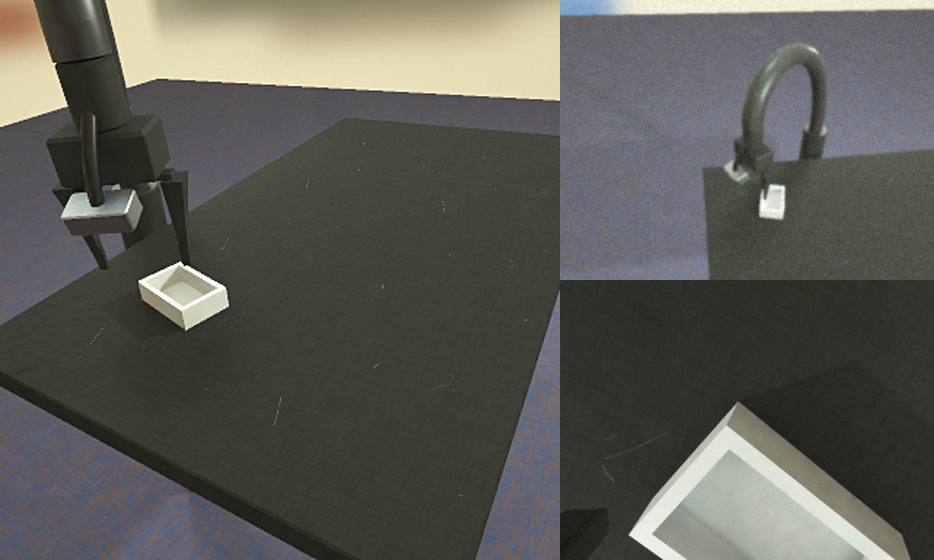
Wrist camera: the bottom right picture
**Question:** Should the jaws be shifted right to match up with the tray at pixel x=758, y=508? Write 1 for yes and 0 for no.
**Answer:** 0

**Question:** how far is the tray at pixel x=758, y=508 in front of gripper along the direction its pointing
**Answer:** 8.9 centimeters.

